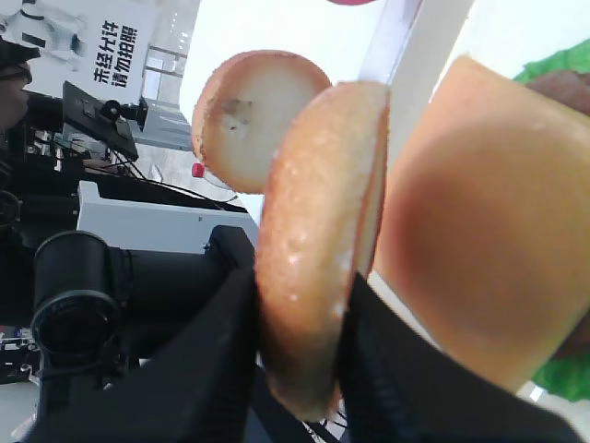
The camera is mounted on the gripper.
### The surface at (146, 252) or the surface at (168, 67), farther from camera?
The surface at (168, 67) is deeper.

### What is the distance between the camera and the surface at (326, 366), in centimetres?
10.0 centimeters from the camera.

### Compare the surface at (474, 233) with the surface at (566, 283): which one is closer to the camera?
The surface at (566, 283) is nearer.

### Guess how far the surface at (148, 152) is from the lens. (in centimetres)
Roughly 368.8 centimeters.

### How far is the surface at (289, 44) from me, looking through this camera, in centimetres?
39.5 centimeters or so.

